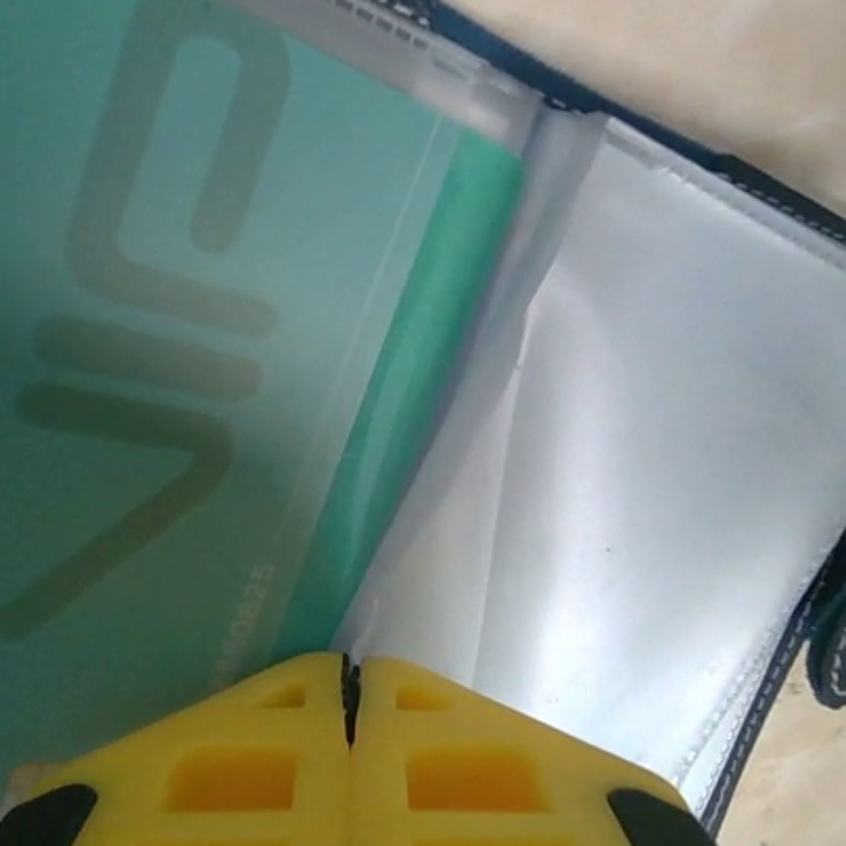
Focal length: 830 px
Compute the displacement from the fingertips to the teal credit card at column 176, row 257 in the end-effector frame. Answer in a sentence.

For the tool tip to get to the teal credit card at column 176, row 257, move it 1.6 centimeters to the left, 5.1 centimeters up and 0.3 centimeters forward.

